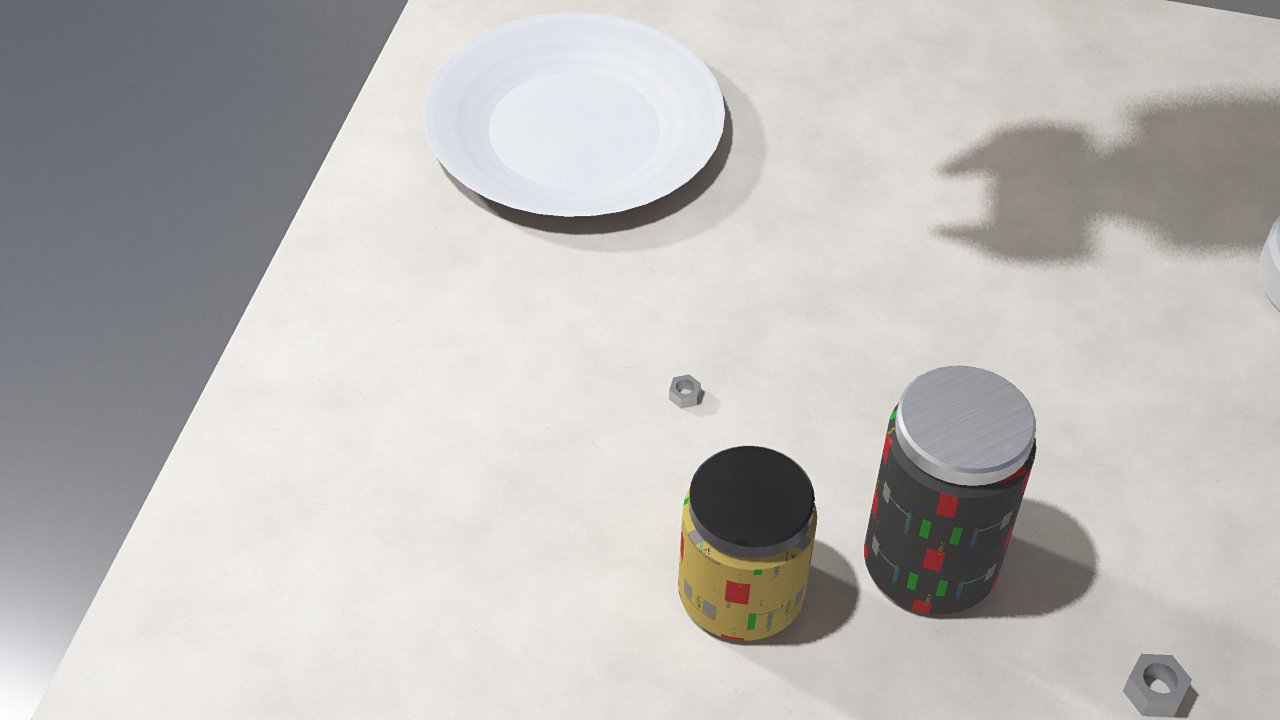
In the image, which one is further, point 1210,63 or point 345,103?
point 345,103

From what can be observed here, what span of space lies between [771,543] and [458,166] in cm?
44.3

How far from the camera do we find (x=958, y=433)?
3.353 feet

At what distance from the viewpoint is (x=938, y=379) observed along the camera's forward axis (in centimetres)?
104.7

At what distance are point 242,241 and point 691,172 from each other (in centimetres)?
95.1

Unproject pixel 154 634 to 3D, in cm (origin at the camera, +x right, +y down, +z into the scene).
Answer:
(-29.2, 16.5, 109.7)

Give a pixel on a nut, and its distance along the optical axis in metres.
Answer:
(1162,672), 1.084 metres

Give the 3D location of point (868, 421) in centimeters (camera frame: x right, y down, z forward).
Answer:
(15.2, 4.1, 121.3)

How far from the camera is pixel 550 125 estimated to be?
1387 millimetres

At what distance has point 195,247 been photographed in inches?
83.78

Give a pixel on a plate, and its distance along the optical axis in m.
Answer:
(573, 114), 1.395 m

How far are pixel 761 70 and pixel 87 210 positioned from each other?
1.045 meters

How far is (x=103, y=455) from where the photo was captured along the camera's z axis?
1.931 metres

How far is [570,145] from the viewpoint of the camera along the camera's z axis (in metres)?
1.373

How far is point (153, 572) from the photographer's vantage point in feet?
3.692

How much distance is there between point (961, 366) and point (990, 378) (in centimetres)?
1.8

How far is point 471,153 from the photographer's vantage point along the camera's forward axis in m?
1.355

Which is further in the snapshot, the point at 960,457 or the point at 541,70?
the point at 541,70

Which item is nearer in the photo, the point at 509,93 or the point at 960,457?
the point at 960,457
